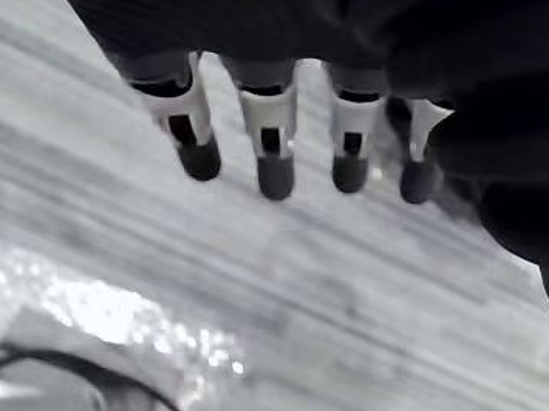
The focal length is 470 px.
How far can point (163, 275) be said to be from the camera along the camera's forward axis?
554mm

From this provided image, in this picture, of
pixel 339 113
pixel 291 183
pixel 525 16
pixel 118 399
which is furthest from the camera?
pixel 118 399

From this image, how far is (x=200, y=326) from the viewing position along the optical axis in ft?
1.796

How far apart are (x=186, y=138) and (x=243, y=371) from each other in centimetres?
44.3

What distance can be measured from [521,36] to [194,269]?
53.5 centimetres

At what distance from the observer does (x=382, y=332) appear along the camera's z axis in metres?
0.579

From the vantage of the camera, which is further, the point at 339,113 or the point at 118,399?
the point at 118,399

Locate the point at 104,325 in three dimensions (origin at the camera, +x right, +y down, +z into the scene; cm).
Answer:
(-18.9, 13.6, 53.0)

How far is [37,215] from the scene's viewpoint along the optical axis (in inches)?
21.61

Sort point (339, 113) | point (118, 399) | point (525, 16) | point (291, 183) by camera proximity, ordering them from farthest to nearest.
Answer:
point (118, 399), point (291, 183), point (339, 113), point (525, 16)

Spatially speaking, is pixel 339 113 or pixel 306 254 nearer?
pixel 339 113

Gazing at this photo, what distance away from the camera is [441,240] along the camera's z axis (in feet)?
2.031

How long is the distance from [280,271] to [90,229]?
8.74 inches

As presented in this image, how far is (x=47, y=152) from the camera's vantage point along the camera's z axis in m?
0.567

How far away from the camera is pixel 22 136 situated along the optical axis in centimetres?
56.6

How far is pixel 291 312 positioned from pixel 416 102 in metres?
0.462

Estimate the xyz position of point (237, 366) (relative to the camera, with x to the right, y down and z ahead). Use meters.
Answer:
(-0.045, 0.194, 0.544)

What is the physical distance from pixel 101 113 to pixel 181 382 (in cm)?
32.6

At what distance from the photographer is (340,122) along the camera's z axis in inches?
6.11

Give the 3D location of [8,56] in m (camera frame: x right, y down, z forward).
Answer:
(-0.294, -0.162, 0.584)

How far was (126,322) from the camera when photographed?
535 millimetres

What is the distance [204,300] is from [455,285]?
1.093 ft
